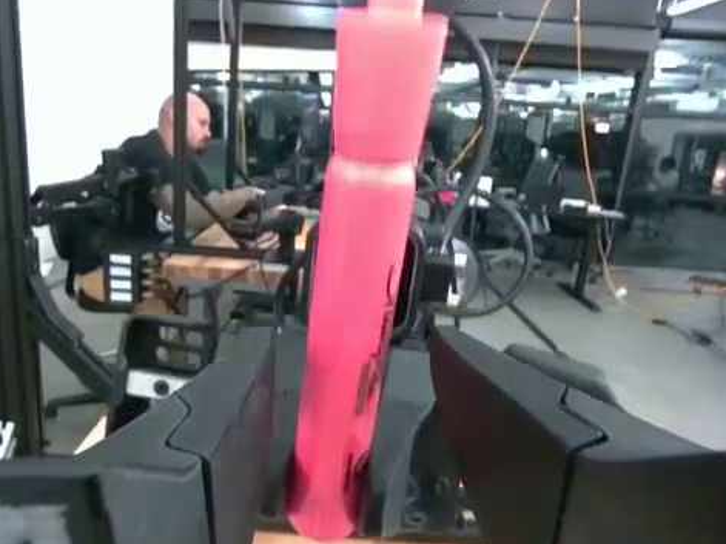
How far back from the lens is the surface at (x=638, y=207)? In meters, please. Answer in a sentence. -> Looking through the camera, the surface at (x=638, y=207) is about 4.98 m away.
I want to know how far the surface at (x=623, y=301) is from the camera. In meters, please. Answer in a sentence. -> The distance from the camera to the surface at (x=623, y=301) comes out to 4.58 m.
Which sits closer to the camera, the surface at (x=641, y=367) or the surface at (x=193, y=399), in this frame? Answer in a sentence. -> Comparing the surface at (x=641, y=367) and the surface at (x=193, y=399), the smaller distance from the camera belongs to the surface at (x=193, y=399).
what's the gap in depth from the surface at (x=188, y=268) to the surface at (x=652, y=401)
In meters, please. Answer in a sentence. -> From the camera, the surface at (x=652, y=401) is more distant than the surface at (x=188, y=268) by 1.35 m.
